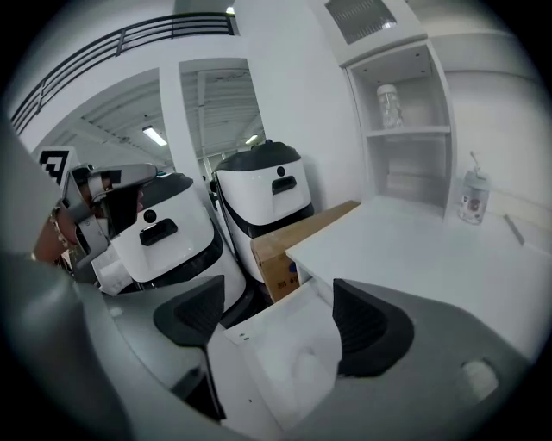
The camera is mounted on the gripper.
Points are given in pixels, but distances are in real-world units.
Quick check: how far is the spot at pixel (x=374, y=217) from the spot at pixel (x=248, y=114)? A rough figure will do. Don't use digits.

thirteen feet

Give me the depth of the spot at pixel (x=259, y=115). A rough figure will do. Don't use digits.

ten feet

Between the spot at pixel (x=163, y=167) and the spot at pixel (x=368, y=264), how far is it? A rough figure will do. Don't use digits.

twenty feet

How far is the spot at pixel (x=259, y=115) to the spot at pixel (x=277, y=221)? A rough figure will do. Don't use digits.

twelve feet

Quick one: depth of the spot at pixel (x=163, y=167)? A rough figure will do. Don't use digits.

thirteen feet

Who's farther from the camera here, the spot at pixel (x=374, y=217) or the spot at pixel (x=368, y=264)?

the spot at pixel (x=374, y=217)

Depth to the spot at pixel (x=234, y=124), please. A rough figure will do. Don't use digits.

eleven feet

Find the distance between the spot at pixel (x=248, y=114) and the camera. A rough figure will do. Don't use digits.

nine feet

